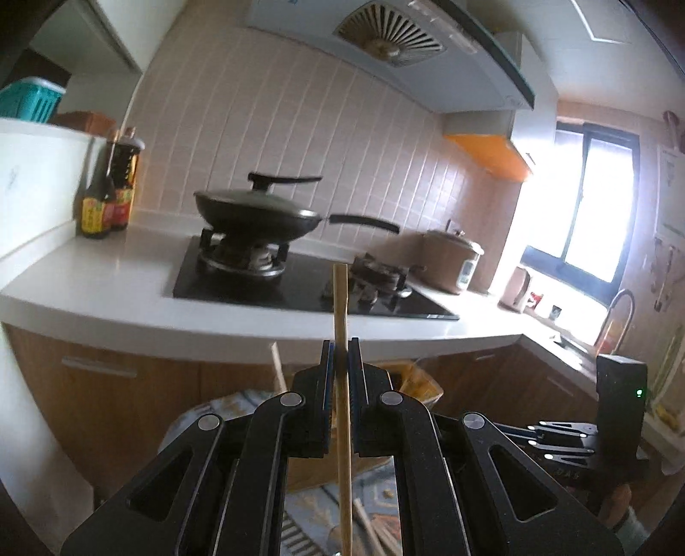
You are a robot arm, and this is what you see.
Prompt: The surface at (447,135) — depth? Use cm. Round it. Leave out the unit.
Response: 102

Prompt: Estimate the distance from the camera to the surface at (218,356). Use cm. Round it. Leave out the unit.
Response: 33

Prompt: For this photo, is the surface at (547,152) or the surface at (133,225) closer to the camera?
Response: surface at (133,225)

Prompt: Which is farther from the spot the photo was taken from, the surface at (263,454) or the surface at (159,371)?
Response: surface at (159,371)

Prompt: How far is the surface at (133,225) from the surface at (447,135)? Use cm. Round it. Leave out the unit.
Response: 131

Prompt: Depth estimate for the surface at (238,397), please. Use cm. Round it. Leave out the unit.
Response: 37

